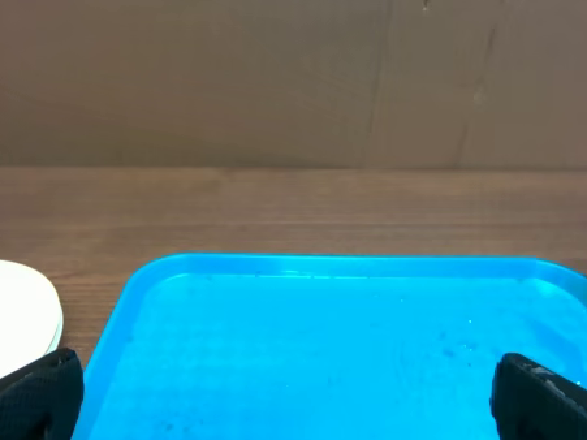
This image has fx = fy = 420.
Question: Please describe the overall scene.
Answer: A shallow tray with rounded corners rests on a wooden surface, with a plain brownish panel behind it. A white, rounded object is partly visible at the left edge. Dark gripper fingers appear at the lower left and lower right.

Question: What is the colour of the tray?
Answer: The tray is bright blue.

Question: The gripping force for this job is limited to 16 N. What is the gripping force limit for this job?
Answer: 16 N.

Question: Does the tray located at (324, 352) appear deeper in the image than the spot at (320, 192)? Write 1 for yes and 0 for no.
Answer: 0

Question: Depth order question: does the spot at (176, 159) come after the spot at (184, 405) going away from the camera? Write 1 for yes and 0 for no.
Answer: 1

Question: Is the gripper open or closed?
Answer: It is open.

